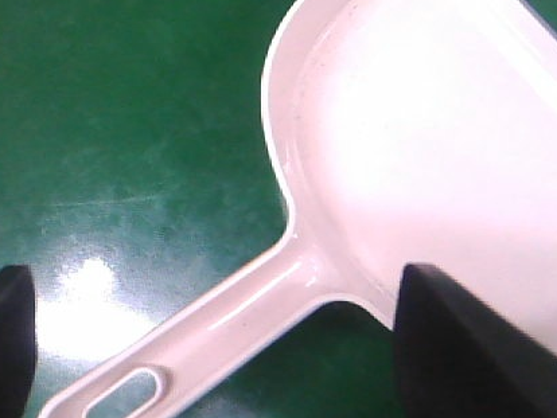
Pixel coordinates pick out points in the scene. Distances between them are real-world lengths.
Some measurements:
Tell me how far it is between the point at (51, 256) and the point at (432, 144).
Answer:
Approximately 206 mm
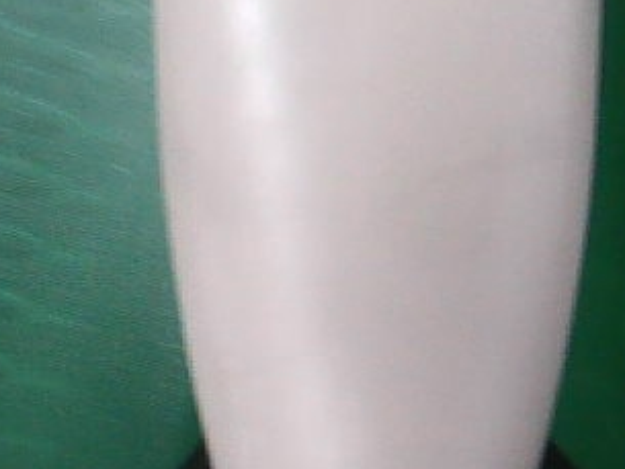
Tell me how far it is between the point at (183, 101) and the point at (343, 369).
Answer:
Approximately 26 mm
